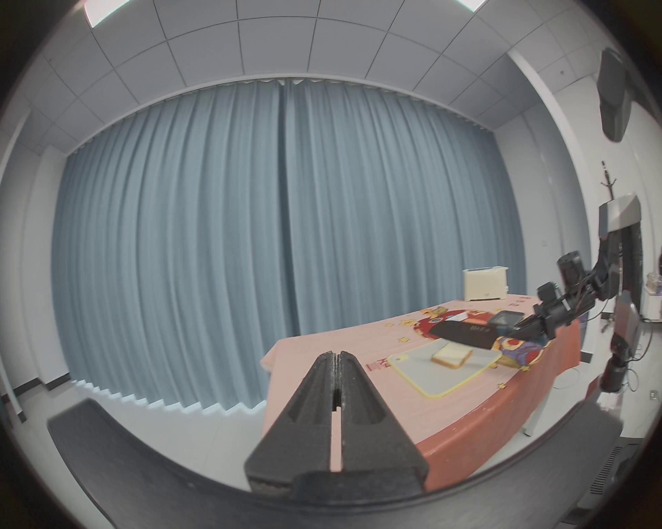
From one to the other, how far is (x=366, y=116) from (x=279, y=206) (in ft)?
3.99

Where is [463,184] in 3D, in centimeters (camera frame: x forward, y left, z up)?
(156.5, -142.9, 85.2)

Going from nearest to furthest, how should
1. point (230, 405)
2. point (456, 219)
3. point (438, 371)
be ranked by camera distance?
point (438, 371)
point (230, 405)
point (456, 219)

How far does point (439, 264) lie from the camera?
1448mm

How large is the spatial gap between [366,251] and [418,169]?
38.27 inches

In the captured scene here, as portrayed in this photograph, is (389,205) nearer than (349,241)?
No

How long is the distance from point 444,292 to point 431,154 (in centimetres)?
136.8

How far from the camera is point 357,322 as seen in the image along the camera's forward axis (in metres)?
1.25

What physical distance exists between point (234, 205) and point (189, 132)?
2.853ft

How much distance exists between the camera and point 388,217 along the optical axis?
1.35 m

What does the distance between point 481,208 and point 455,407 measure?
86.90 inches

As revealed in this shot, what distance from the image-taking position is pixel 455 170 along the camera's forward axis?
1551 millimetres

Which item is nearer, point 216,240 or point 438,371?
point 438,371

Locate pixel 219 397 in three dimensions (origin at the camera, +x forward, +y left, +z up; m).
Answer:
(1.020, 0.851, -1.022)

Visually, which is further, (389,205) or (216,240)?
(389,205)

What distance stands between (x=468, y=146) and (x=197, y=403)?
12.723 feet

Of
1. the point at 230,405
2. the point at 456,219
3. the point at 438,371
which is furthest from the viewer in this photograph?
the point at 456,219

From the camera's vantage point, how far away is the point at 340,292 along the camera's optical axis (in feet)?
4.18

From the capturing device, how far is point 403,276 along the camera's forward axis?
1.33m

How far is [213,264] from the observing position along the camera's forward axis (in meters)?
1.08

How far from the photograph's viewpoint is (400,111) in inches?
57.37

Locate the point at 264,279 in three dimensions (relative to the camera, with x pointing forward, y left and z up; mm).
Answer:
(1122, 433, -104)

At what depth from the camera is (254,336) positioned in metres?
1.09
